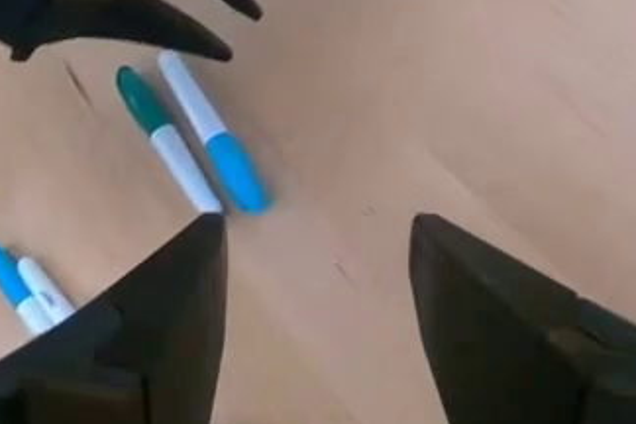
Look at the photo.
What's the distance from the claw tips to the green cap at <146, 108>?
(a) 0.703 m
(b) 0.197 m
(c) 0.460 m
(d) 0.301 m
(b) 0.197 m
